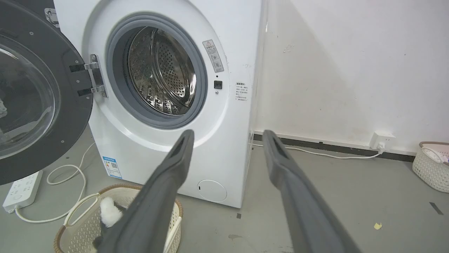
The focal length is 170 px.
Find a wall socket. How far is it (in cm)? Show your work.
Pixel: (382, 137)
Opposite edges: (371, 139), (394, 143)
Apparent size = sqrt((394 - 371)**2 + (143 - 139)**2) = 23 px
True size ~ 11.5 cm
Depth = focal length * true size / apparent size = 170 * 11.5 / 23 = 85.0 cm
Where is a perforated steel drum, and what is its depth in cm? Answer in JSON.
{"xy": [159, 63], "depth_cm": 75.8}
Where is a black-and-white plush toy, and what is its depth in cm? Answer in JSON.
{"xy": [113, 210], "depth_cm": 49.5}
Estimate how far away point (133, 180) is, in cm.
72.8
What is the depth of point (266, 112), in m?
1.015
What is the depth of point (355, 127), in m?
0.934
